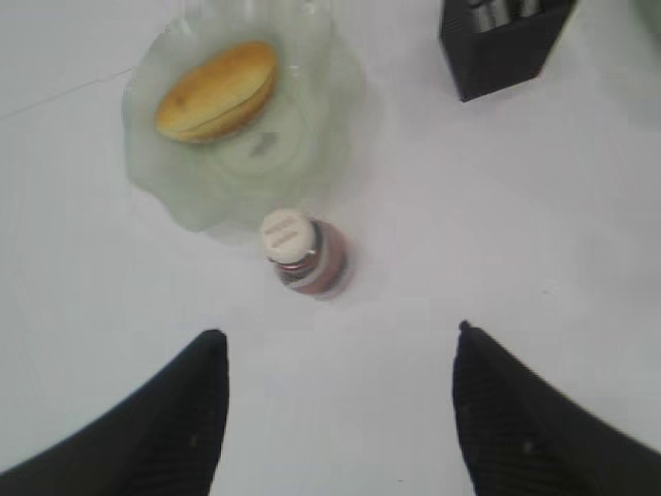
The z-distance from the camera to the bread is 43.7 cm.
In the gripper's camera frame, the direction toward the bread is up.
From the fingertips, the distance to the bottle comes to 18.2 cm.
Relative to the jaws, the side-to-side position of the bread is 9.5 cm to the left.
